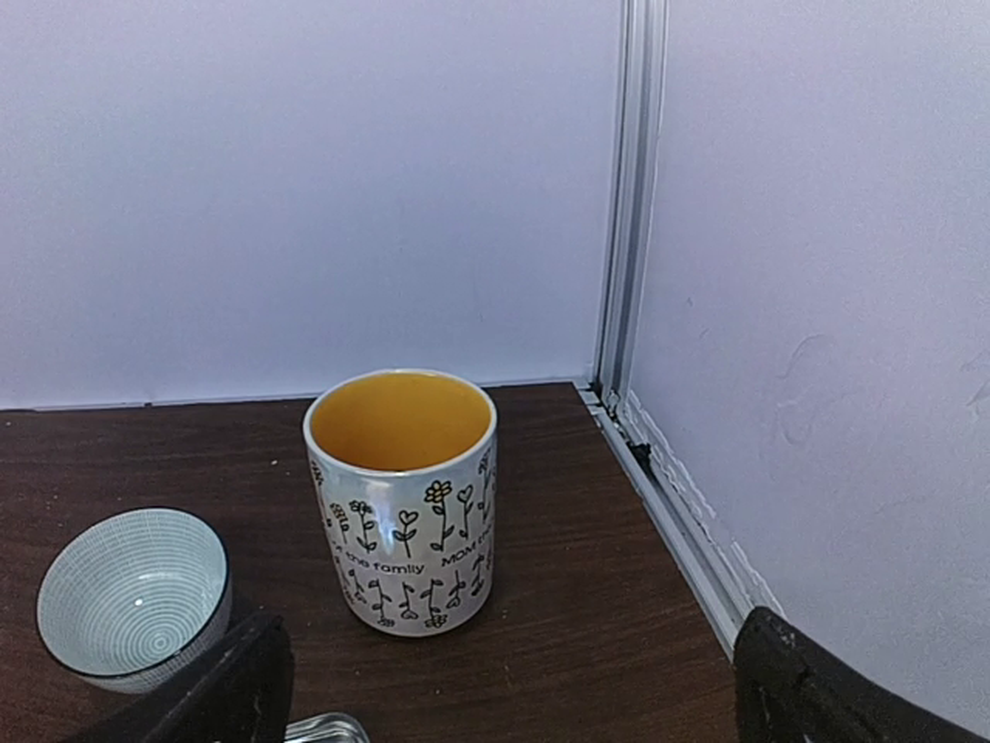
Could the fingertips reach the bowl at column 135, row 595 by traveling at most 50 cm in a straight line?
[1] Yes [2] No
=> [1]
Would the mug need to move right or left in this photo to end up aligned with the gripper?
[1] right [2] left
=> [1]
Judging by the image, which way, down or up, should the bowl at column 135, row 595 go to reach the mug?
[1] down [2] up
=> [2]
